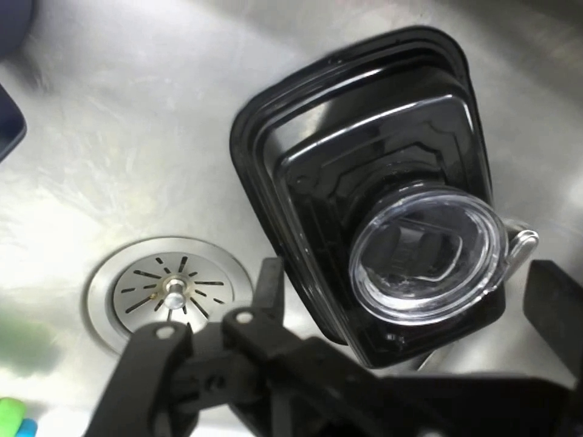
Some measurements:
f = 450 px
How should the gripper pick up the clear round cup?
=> Grip its rim gently.
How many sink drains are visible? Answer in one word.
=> One
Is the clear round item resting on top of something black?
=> Yes, it is.
How far does the spot at column 362, row 121 lie from the point of view of this shot in cm? Answer in a sentence.
=> Its depth is about 21.4 cm.
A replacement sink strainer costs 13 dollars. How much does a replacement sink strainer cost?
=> A replacement sink strainer costs 13 dollars.
